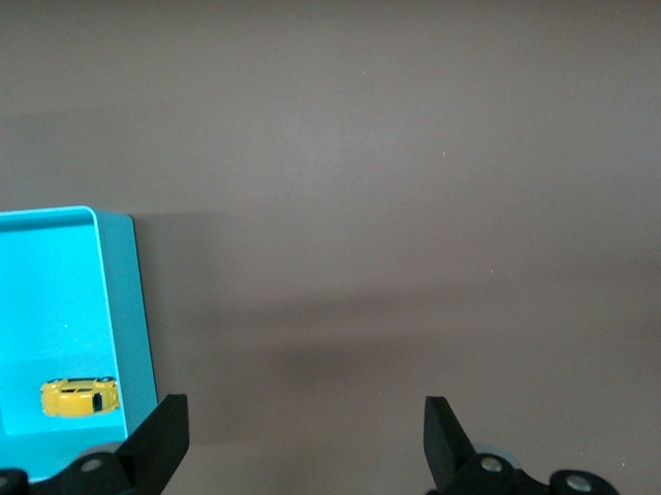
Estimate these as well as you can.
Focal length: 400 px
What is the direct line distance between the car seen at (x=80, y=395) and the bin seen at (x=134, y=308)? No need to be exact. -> 14 cm
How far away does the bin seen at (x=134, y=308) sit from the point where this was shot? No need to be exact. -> 53 cm
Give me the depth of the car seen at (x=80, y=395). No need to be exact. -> 53 cm
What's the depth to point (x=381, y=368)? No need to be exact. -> 57 cm
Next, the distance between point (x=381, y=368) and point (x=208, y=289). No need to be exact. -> 27 cm
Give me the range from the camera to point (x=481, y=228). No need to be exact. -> 56 cm
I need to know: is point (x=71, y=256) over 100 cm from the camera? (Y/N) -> N
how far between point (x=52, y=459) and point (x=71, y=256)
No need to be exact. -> 26 cm
